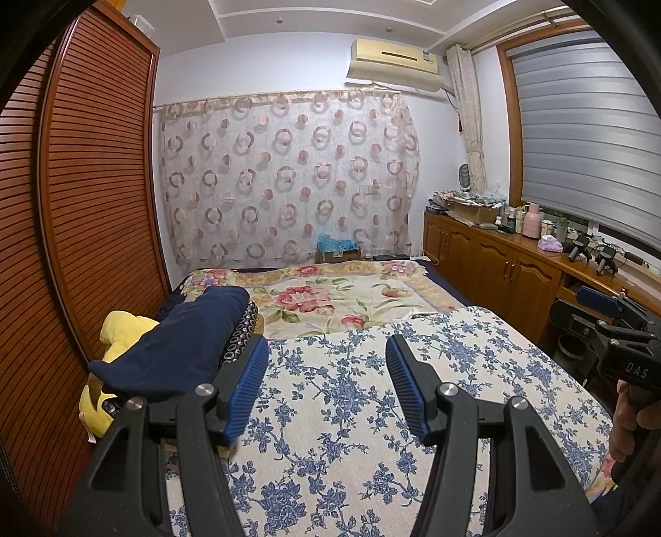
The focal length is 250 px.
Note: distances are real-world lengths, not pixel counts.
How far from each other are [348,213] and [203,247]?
1.277 metres

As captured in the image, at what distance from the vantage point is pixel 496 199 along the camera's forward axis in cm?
162.7

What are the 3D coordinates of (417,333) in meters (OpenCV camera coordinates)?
(0.171, 0.111, 0.458)

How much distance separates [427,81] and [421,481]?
2.574 m

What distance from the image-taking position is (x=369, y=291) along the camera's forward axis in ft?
4.156

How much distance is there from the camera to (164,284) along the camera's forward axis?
112.1 cm

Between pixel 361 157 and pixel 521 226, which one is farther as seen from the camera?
pixel 361 157

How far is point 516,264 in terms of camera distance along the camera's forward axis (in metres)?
1.239

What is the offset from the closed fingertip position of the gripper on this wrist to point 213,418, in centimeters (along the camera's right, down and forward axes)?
(-3.7, 1.2, -6.3)

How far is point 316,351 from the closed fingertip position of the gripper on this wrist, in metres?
0.309

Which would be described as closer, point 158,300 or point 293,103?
point 158,300

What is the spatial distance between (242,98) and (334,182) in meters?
1.080

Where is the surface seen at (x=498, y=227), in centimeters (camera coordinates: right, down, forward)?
(125.8, -35.3, 154.8)

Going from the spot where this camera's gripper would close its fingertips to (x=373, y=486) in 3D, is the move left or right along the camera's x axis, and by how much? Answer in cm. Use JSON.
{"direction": "right", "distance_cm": 4.9}

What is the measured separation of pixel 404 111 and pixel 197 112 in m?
1.777

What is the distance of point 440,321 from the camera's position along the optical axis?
486mm

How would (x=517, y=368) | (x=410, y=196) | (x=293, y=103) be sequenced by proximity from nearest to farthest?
(x=517, y=368)
(x=293, y=103)
(x=410, y=196)

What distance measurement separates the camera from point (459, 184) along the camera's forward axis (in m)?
2.212

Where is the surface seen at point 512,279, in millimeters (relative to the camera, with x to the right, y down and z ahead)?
(1148, 20, 1285)

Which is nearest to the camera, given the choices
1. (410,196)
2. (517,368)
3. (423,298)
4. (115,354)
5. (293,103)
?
(517,368)

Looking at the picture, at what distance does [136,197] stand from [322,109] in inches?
62.71

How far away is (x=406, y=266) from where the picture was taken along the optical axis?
1571 mm

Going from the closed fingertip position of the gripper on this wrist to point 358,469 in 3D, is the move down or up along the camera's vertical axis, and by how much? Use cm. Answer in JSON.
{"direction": "down", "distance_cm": 18.1}

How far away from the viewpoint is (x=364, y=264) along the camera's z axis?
1.561 metres

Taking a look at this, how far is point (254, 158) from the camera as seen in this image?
1.828m

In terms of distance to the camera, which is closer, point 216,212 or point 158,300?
point 158,300

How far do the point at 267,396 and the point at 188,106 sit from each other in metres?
2.244
